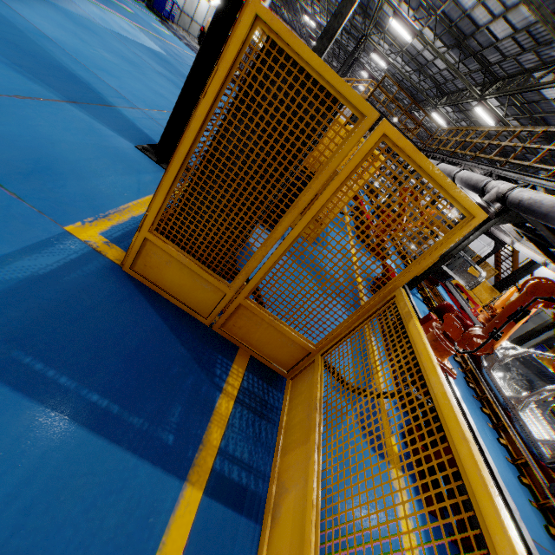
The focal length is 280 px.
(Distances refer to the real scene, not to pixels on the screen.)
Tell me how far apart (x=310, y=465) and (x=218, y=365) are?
1.12 metres

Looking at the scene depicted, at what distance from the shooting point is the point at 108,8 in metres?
11.1

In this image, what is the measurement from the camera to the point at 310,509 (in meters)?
1.59

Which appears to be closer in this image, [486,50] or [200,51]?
[200,51]

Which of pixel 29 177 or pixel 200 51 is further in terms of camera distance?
pixel 200 51

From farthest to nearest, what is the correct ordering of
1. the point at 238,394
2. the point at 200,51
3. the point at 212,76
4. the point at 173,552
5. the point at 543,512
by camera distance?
the point at 543,512 → the point at 200,51 → the point at 238,394 → the point at 212,76 → the point at 173,552

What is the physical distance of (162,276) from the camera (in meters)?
2.58

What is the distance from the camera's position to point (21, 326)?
1.79 metres

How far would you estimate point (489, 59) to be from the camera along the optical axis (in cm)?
1431

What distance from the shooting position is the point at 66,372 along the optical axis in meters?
1.77

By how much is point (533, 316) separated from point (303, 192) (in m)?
17.3

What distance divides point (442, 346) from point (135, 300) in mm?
4808

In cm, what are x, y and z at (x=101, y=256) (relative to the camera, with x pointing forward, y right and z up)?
(255, -162, 20)

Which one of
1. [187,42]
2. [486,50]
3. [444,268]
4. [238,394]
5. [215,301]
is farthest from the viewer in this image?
[187,42]

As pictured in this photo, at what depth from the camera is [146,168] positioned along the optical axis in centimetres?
415

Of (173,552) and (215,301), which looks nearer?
(173,552)

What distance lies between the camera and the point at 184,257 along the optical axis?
7.95 feet

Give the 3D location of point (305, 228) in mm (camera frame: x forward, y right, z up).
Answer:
(2146, 218, 379)

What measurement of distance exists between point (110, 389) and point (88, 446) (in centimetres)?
34

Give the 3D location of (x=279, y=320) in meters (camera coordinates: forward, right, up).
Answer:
(2.61, 0.02, -0.40)

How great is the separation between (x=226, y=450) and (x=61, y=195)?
2837 millimetres

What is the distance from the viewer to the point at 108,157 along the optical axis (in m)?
3.75

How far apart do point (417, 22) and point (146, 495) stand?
2387 centimetres
